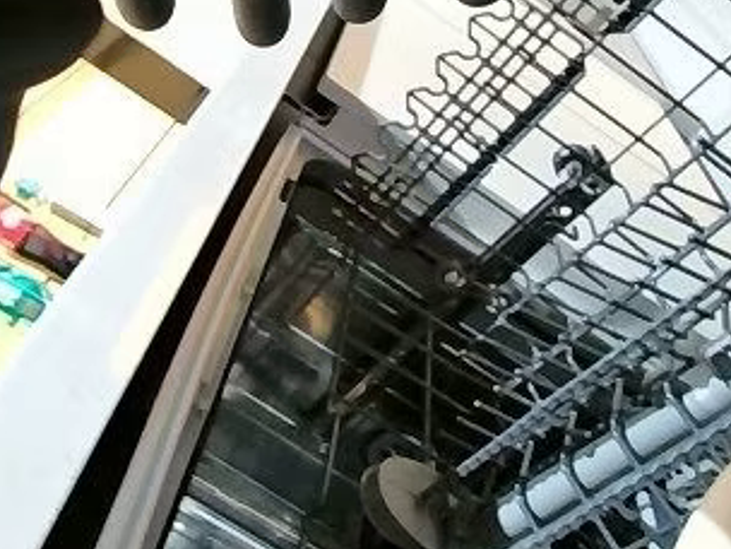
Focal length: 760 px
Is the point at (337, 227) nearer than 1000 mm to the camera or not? yep
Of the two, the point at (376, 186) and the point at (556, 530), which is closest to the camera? the point at (556, 530)
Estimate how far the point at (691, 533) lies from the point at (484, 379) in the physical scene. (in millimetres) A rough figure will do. 433 mm
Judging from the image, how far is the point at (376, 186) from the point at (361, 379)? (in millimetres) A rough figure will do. 191 mm
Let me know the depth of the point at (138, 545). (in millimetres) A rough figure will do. 269 mm
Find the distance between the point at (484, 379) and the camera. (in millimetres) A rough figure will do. 576 mm
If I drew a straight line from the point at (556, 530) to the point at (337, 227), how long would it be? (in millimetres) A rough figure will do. 336 mm
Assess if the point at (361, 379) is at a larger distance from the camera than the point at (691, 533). yep
